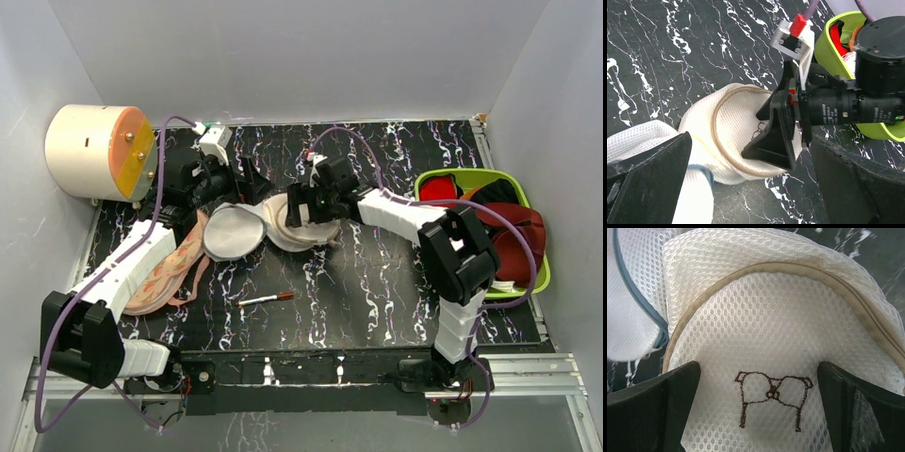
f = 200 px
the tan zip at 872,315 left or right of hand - right
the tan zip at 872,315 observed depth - 11.0 centimeters
